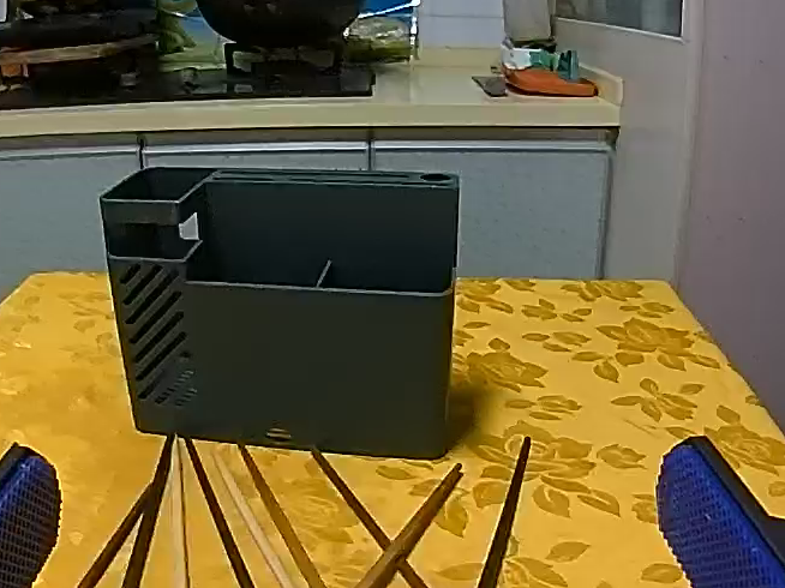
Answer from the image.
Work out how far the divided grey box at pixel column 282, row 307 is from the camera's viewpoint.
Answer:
0.421 m
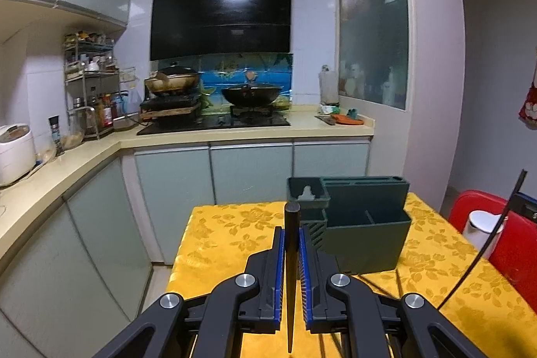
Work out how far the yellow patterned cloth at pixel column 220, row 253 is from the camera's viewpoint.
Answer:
0.446 m
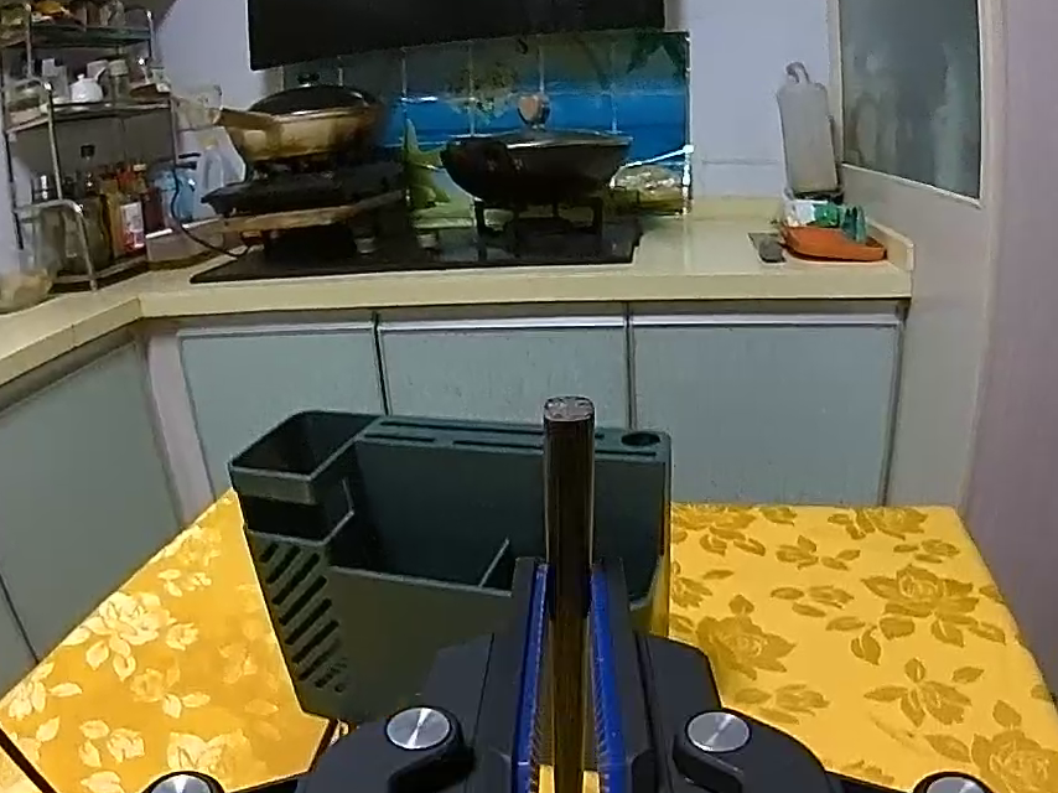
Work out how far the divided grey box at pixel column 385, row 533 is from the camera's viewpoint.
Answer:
0.384 m
